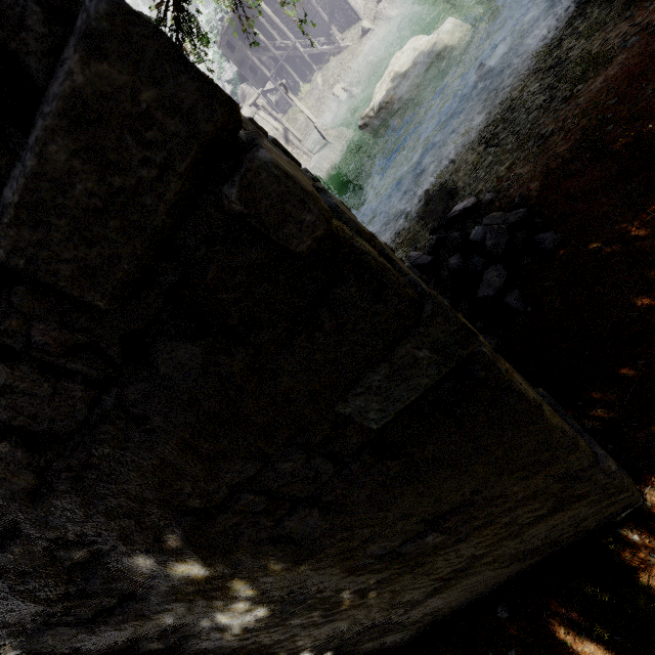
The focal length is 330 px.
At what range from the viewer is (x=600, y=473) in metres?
2.72

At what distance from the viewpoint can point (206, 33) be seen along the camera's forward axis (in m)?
4.14

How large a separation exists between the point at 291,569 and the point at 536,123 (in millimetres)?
10326

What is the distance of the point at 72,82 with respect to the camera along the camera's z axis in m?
0.73

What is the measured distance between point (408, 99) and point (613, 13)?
1153 centimetres

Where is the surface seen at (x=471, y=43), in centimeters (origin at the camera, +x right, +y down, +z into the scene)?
(726, -1434, 1653)

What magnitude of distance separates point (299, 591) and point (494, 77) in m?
16.5

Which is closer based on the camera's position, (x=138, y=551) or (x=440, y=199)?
(x=138, y=551)

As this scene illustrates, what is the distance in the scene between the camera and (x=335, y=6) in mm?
30266

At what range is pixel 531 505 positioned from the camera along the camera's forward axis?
276cm

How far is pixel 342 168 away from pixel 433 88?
7473mm

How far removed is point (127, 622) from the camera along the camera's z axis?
233 cm

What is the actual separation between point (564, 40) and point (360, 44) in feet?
88.6

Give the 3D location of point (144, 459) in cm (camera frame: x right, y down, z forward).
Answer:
(-82, 59, 147)

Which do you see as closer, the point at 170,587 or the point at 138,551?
the point at 138,551

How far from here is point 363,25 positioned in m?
28.8

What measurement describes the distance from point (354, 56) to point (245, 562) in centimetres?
3791

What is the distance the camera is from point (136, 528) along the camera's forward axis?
174 cm

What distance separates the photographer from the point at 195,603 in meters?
2.40

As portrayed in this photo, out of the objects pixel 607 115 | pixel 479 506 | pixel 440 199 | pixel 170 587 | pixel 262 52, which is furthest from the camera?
pixel 262 52

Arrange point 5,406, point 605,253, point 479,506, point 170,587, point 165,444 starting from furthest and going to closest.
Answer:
point 605,253 > point 479,506 > point 170,587 > point 165,444 > point 5,406

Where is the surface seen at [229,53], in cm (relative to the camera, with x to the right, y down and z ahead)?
(-1036, -2902, 3472)

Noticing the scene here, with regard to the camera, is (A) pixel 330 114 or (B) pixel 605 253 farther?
(A) pixel 330 114
